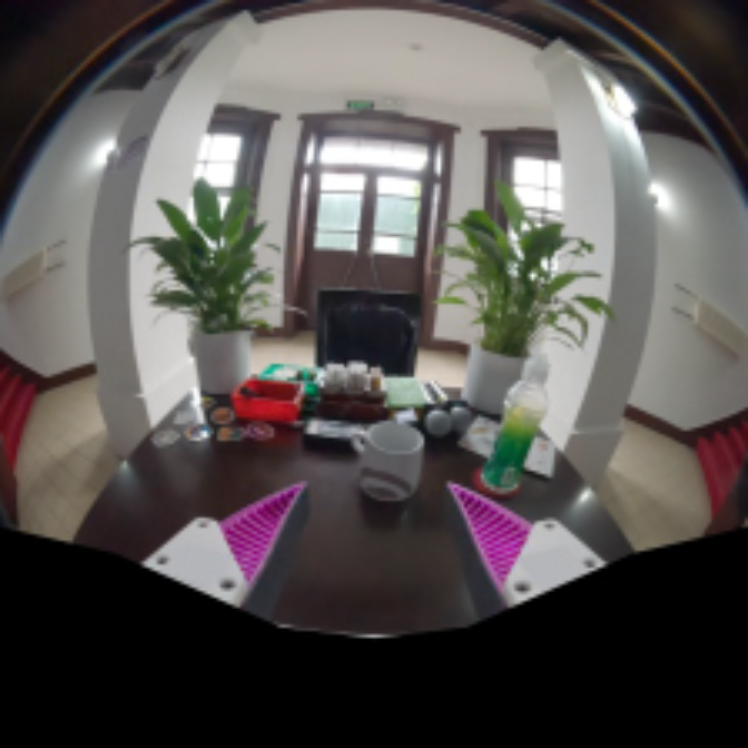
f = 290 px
Query: Can you tell how far the leafy green plant at pixel <532, 302> is from the camera?
A) 0.39 meters B) 0.62 meters
Result: B
Query: Can you estimate how wide the white cup at pixel <395, 475> actually is?
A) 0.16 meters B) 0.02 meters C) 0.09 meters D) 0.04 meters
Result: C
Query: Tell which is farther away: the white column at pixel <576, 422> or the white cup at pixel <395, 475>.
A) the white column B) the white cup
Result: A
